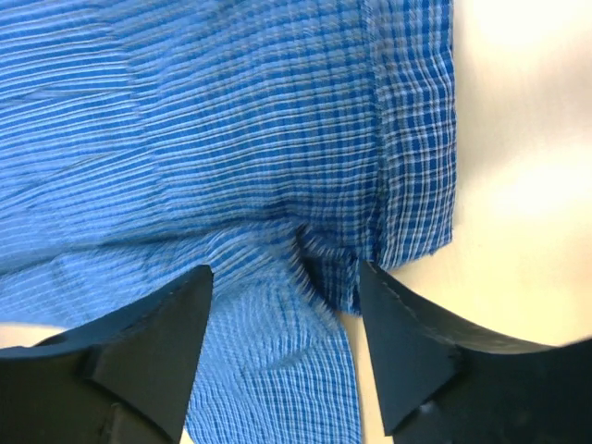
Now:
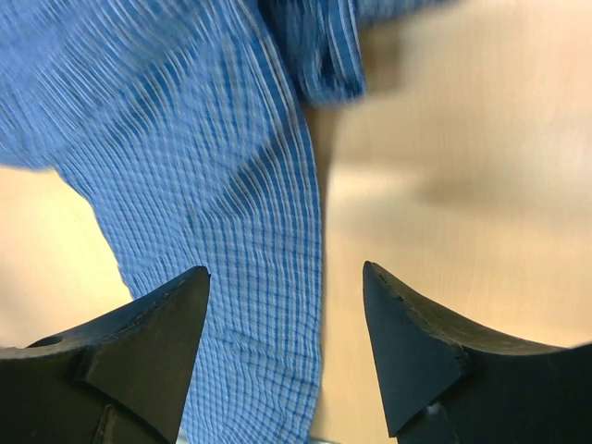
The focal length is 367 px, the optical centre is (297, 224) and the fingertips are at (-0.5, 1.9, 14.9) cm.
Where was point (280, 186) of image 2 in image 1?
[319, 351]
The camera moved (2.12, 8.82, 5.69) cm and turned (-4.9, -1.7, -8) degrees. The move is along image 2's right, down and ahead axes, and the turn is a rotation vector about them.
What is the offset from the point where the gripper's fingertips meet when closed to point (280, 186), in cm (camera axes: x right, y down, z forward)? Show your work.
Same point in image 1: (319, 351)
Lens distortion: small
Without the rotation = (319, 351) rotated by (4.9, 1.7, 8) degrees = (314, 320)
Parallax in y = 320 - 186 = 134 px
Pixels from centre = 320 - 224 = 96 px
Depth = (focal length × move down - pixels from centre × move ahead) / parallax = (367 × 8.82 - 96 × 5.69) / 134 = (3236.94 - 546.24) / 134 = 2690.7 / 134 = 20.1 cm
Right of the camera = (x - centre x) × depth / focal length = (280 - 297) × 20.1 / 367 = -0.9 cm
Down from the camera = (y - centre y) × depth / focal length = (186 - 224) × 20.1 / 367 = -2.1 cm
Offset = (right, down, depth) - fingertips = (-0.9, -2.1, 20.1) - (-0.5, 1.9, 14.9) = (-0.4, -4.0, 5.2) cm
Would the fingertips close on that exact spot? no
